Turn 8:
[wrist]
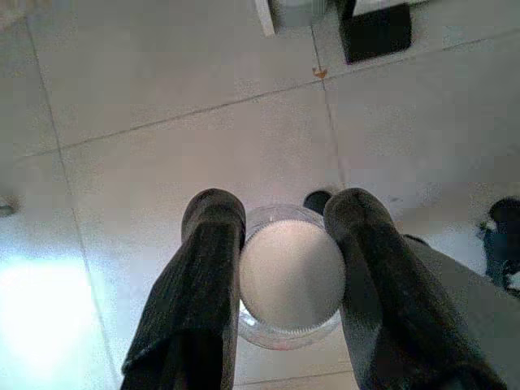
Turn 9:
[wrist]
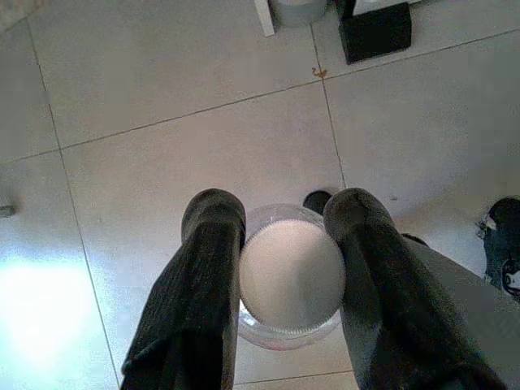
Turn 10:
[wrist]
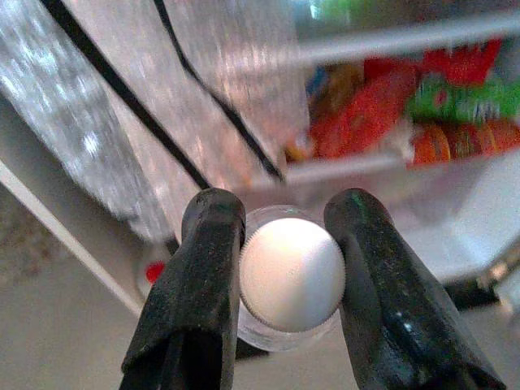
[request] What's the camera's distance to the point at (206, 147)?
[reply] 11.5 inches.
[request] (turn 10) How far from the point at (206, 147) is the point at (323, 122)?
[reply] 12.4 inches.
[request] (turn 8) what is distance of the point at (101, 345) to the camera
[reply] 28.7 inches.
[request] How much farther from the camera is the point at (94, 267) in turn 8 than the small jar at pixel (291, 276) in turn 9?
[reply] 25.0 inches.
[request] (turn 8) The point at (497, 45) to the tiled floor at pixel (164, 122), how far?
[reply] 24.4 inches.
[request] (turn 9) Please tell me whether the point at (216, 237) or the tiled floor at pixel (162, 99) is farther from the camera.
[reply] The tiled floor at pixel (162, 99).
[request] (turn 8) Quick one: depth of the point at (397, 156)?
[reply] 23.6 inches.
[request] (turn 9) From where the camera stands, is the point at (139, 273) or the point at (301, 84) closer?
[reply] The point at (301, 84).
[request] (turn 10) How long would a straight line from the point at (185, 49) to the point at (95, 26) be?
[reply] 2.9 inches.
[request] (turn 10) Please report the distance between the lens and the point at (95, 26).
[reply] 8.1 inches.
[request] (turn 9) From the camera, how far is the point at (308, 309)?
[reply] 3.1 inches.
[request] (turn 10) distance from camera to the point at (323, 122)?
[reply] 22.0 inches.
